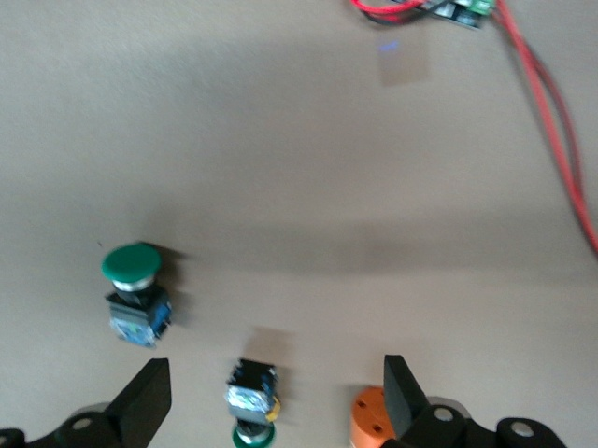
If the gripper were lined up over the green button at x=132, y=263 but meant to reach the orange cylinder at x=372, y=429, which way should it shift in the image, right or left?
right
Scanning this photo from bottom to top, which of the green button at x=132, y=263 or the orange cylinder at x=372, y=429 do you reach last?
the green button
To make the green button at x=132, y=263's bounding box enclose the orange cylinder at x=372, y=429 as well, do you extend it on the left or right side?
right
